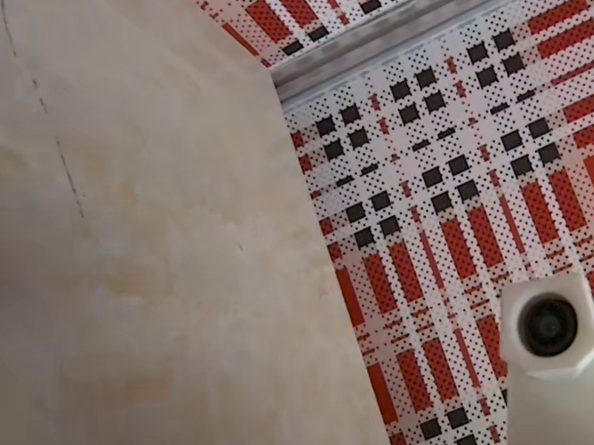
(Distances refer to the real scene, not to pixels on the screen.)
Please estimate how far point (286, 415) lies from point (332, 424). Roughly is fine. roughly 0.07 m
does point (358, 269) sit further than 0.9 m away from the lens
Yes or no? no
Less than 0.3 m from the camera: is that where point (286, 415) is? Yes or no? no
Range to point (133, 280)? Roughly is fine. roughly 0.36 m
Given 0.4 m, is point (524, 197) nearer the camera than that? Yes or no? no
